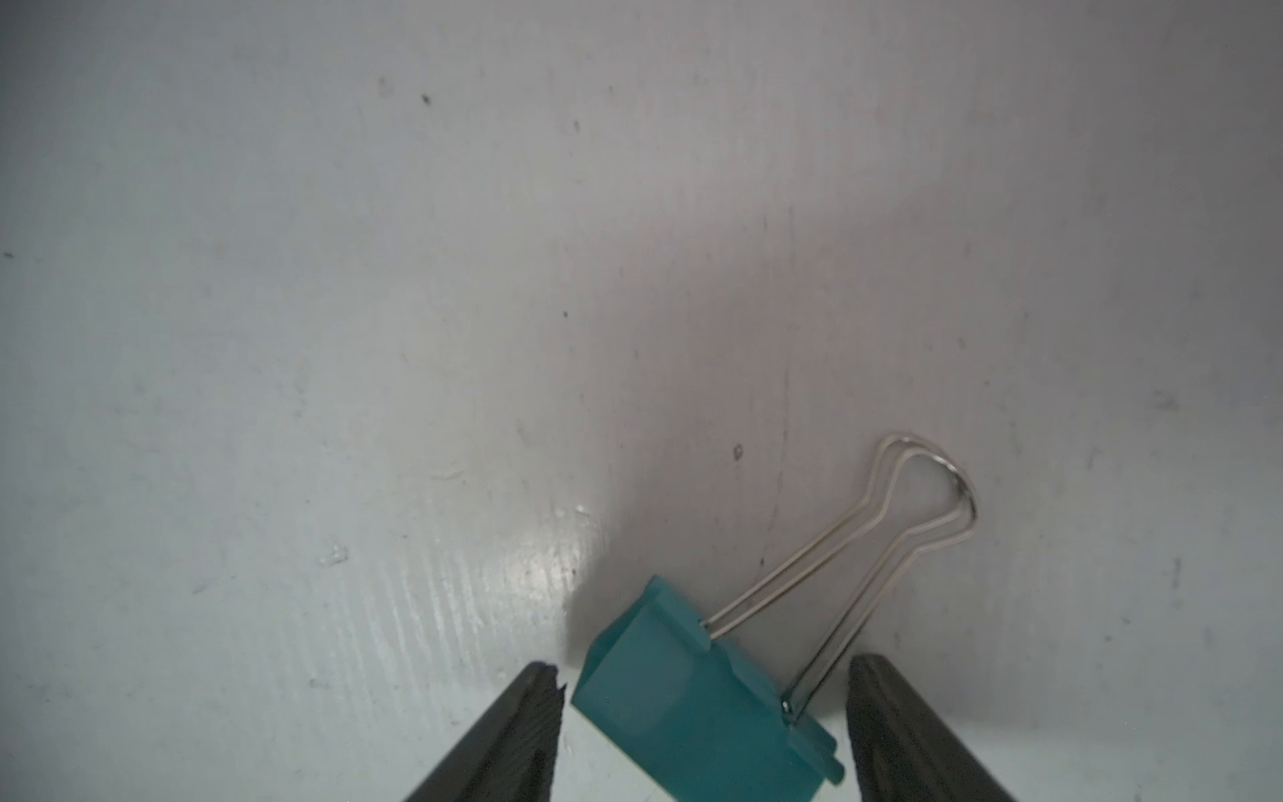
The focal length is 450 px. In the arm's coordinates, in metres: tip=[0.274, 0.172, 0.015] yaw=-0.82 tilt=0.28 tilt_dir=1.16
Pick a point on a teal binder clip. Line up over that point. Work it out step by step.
Teal binder clip: pixel (674, 694)
Where the gripper would land: (680, 672)
Gap right in the image ≈ -0.002 m
Gap up in the image ≈ 0.003 m
Image right, in the arm's axes = (cos(yaw), sin(yaw)) = (cos(-0.82), sin(-0.82)) = (0.682, -0.731)
Image up, in the arm's axes = (-sin(yaw), cos(yaw)) = (0.731, 0.682)
Move = gap right * image right + gap up * image up = -0.002 * (0.682, -0.731) + 0.003 * (0.731, 0.682) = (0.001, 0.004) m
Goal = tip + move = (0.274, 0.172) + (0.001, 0.004) = (0.275, 0.176) m
Distance to move = sqrt(0.001^2 + 0.004^2) = 0.004 m
Already lined up (within 0.02 m)? 0.004 < 0.02, so yes
